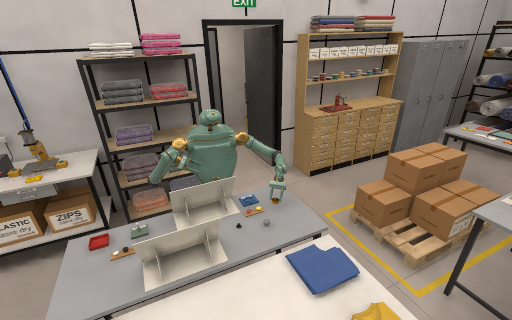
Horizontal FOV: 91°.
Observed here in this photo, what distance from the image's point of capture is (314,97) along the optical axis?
150.14 inches

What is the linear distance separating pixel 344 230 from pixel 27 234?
10.327 ft

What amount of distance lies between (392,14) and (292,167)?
2778mm

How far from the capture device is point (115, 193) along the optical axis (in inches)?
122.75

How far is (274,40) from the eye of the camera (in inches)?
129.87

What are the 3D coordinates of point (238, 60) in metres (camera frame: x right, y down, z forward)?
(-0.384, -2.182, 5.504)

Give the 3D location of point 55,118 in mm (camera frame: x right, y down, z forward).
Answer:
(-2048, -424, 2564)

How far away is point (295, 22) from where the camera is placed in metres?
3.230

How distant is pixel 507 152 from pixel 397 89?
6.132 feet

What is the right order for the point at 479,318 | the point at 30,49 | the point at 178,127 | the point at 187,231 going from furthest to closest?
the point at 178,127
the point at 30,49
the point at 479,318
the point at 187,231

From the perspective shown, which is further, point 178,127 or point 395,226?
point 178,127

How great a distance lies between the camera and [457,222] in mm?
2310

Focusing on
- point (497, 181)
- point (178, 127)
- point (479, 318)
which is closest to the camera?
point (479, 318)

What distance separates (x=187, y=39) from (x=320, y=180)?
2.545 meters

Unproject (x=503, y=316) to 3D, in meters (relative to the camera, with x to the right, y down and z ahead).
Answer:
(1.691, 1.069, 1.715)

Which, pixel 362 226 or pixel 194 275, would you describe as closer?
pixel 194 275

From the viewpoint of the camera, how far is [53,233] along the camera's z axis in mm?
2454

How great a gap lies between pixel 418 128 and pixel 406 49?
1409 mm

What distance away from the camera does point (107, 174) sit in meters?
2.990

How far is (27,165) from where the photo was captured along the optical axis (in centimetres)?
238.4

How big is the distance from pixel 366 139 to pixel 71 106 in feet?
12.718

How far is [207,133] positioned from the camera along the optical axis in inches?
73.79

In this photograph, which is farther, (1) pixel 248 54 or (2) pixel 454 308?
(1) pixel 248 54
